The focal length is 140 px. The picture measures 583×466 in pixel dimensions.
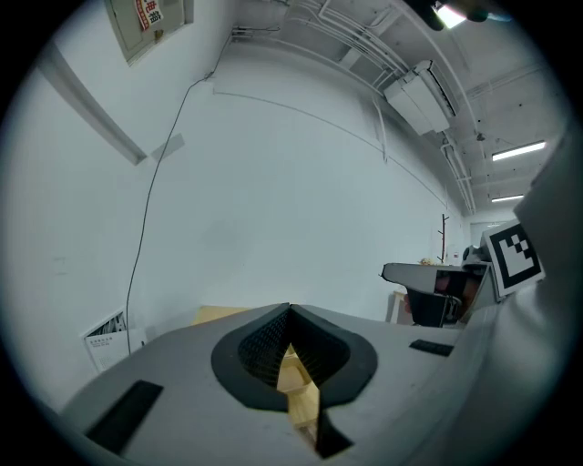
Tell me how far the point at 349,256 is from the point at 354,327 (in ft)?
3.033

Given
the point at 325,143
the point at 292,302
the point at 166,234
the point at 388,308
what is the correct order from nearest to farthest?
the point at 166,234, the point at 292,302, the point at 325,143, the point at 388,308

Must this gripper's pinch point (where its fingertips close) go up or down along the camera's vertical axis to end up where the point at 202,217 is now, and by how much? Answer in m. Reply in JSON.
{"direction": "up", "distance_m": 0.134}

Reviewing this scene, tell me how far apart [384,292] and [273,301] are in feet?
3.279

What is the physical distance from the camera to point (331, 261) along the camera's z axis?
85.6 centimetres

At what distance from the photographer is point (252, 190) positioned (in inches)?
28.16

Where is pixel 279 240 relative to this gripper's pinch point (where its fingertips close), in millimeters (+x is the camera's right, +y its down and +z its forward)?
(-72, -10, 641)

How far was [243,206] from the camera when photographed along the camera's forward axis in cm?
69.7

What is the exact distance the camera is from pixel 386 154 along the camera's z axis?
112.1 cm

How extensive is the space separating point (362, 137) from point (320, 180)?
0.717m

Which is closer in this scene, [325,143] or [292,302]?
[292,302]

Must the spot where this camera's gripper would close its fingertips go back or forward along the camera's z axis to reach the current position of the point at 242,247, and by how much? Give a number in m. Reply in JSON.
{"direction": "forward", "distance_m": 0.578}

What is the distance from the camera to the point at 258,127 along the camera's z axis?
733mm

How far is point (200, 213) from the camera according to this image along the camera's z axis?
623mm

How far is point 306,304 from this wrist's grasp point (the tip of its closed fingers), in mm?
787

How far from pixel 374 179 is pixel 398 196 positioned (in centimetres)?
39.1

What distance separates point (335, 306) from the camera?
0.858 metres

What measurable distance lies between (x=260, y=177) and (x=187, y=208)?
1.400 ft

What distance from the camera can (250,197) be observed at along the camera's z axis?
2.332ft

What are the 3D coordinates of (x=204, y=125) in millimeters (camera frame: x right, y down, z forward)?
(-523, -655, 624)

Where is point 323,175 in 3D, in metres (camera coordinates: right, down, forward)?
(0.220, -0.386, 0.865)

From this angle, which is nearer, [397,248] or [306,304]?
[306,304]

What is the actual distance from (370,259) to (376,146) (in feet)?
3.586

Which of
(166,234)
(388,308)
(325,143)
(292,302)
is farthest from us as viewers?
(388,308)

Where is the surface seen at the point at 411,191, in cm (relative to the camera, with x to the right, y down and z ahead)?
(140.6, -48.5, 127.1)

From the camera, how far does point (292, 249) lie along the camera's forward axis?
775 millimetres
